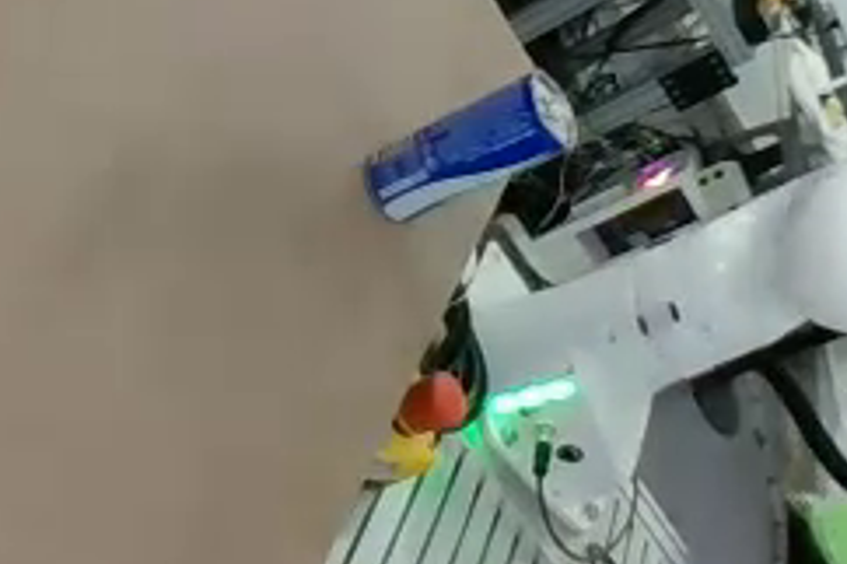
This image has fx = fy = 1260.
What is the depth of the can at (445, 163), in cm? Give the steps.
True size ≈ 14.0 cm
Edges: (371, 201), (568, 102)
Size in pixels = √((568 − 371)² + (201 − 102)²) = 220 px
Distance from the camera = focal length × true size ÷ size in pixels = 1260 × 14.0 ÷ 220 = 80.2 cm
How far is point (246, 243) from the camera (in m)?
0.673
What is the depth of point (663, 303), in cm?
98.4
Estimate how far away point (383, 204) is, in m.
0.803
